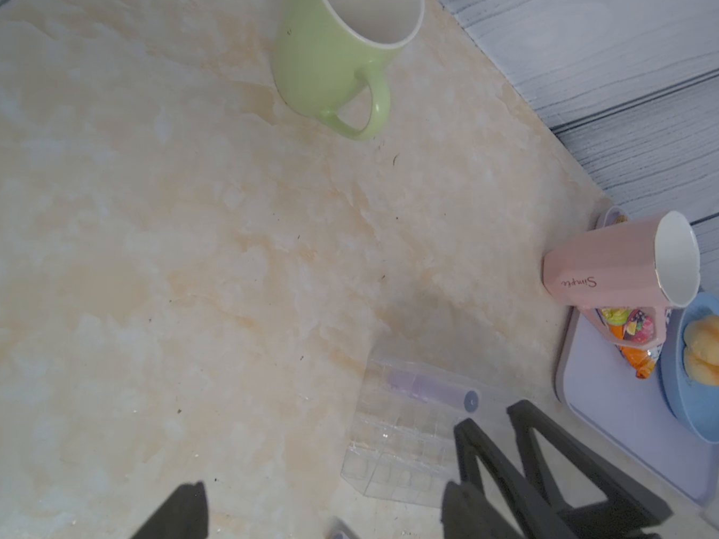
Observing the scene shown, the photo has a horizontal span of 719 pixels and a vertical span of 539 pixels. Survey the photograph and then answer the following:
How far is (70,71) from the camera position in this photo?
21.9 cm

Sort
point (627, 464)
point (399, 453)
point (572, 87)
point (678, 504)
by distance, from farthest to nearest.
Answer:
point (678, 504), point (627, 464), point (572, 87), point (399, 453)

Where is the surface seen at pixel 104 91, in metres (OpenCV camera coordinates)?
(-0.172, -0.112, 0.228)

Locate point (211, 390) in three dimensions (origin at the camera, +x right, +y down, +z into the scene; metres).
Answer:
(-0.105, 0.081, 0.239)

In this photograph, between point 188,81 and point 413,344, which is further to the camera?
point 413,344

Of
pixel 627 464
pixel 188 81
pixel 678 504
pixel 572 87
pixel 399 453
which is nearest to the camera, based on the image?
pixel 188 81

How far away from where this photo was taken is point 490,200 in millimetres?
410

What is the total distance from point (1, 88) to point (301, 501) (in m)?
0.327

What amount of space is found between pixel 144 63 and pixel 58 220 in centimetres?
11.9

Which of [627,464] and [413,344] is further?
[627,464]

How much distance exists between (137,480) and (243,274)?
0.145m

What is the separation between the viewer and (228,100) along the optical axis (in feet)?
0.892

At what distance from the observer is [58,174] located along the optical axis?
0.208 m

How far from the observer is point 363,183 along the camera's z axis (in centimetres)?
32.8

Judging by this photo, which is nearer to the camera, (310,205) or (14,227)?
(14,227)

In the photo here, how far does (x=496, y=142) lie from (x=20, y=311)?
0.449 metres

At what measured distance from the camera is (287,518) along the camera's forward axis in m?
0.256

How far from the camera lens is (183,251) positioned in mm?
241

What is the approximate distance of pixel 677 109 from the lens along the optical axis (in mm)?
430

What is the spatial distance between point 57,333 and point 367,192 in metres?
0.253

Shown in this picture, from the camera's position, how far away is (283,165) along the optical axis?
289 millimetres

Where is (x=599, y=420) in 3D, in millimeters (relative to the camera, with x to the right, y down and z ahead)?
(279, 169, 455)

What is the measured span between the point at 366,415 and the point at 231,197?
0.199 meters
